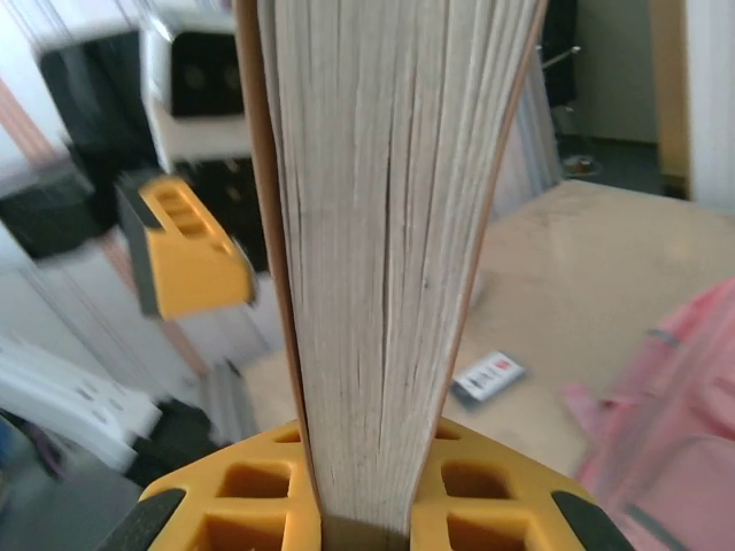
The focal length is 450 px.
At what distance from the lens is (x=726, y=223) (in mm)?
606

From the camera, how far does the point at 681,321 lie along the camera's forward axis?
42.7 cm

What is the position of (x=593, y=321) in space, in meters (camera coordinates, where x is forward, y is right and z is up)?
(0.551, 0.280, -0.060)

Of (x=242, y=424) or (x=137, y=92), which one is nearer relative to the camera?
(x=137, y=92)

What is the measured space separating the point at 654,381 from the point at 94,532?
0.679 metres

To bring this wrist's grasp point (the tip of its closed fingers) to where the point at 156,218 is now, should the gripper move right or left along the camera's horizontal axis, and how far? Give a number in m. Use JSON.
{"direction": "left", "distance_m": 0.079}

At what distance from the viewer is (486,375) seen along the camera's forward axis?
532 millimetres

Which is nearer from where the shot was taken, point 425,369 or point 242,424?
point 425,369

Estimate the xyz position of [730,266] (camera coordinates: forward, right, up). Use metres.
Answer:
(0.538, 0.440, 0.007)

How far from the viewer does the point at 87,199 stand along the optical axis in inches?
11.09

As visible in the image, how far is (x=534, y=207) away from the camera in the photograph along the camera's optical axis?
0.848 metres

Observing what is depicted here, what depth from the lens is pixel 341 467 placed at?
6.1cm

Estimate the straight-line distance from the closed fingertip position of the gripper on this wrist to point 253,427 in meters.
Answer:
0.595

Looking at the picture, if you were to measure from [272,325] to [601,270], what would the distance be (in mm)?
542

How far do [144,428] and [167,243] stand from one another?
36.1 cm

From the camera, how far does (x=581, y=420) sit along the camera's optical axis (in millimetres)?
443

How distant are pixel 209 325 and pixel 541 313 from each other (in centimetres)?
54.0

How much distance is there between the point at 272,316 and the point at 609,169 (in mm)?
2339

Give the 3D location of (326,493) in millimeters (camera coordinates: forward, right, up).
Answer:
(64, -5, -31)

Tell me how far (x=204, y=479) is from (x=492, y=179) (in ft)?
0.186

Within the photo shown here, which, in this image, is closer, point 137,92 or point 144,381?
point 137,92

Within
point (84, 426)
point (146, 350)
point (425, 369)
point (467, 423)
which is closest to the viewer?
point (425, 369)

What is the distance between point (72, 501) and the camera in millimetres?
658

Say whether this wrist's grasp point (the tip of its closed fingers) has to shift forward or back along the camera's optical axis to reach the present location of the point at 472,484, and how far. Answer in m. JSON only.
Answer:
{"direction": "back", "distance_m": 0.026}

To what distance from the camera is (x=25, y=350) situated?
42.9 cm

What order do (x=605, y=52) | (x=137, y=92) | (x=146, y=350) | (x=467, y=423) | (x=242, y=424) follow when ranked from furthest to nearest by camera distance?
(x=605, y=52) → (x=146, y=350) → (x=242, y=424) → (x=467, y=423) → (x=137, y=92)

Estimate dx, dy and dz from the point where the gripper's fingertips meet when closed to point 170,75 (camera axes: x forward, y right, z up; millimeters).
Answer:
(95, -83, 117)
